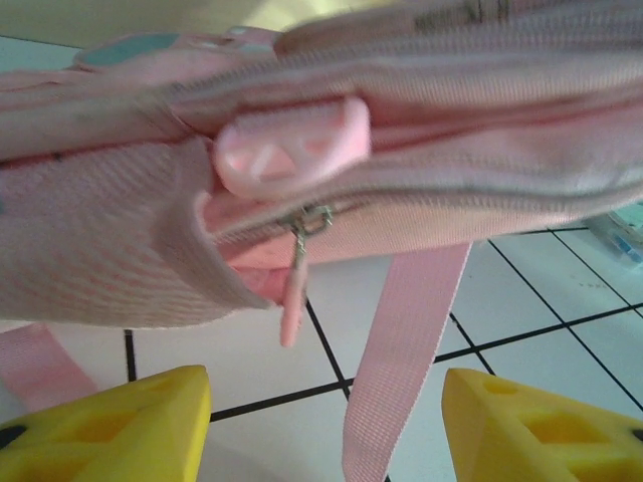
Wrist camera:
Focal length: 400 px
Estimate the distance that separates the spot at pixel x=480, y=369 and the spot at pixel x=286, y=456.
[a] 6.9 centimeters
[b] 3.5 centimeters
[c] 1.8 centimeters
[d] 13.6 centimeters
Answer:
[d] 13.6 centimeters
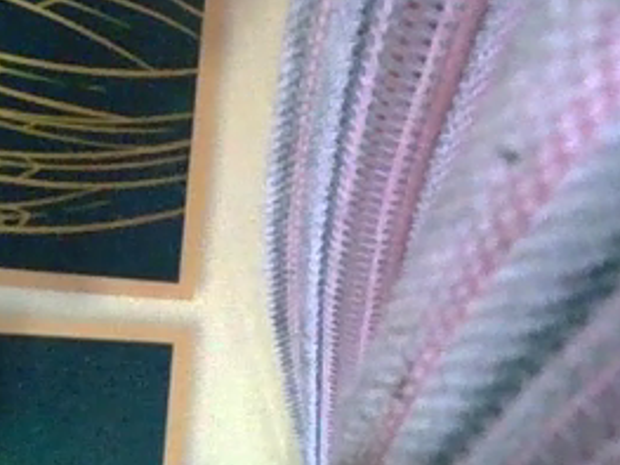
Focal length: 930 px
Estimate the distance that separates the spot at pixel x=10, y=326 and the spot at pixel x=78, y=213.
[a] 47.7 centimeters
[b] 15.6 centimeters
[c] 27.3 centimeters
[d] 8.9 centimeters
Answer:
[d] 8.9 centimeters
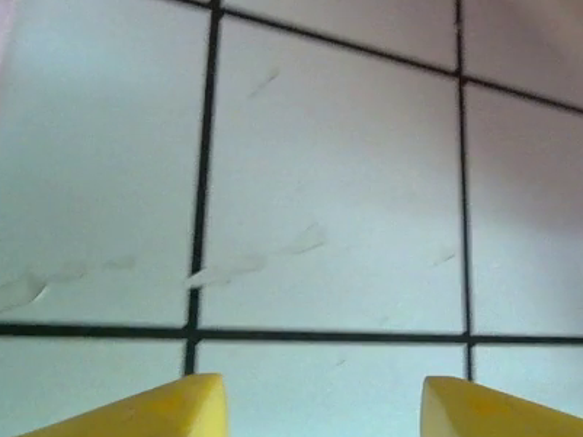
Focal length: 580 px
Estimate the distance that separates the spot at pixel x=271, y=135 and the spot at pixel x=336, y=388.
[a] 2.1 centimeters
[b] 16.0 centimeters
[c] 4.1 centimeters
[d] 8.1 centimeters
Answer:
[d] 8.1 centimeters
